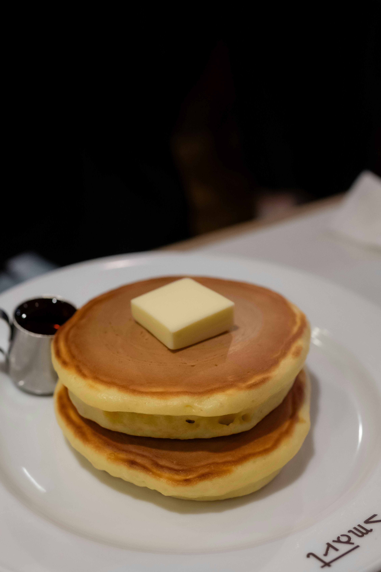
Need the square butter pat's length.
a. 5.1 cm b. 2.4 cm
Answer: a. 5.1 cm
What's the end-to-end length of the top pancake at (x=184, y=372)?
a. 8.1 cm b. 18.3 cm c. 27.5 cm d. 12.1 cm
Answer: d. 12.1 cm
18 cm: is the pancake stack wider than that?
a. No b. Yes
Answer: a. No
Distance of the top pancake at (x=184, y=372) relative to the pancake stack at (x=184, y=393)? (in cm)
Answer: 1.5 cm.
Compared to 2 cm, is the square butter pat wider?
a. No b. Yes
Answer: b. Yes
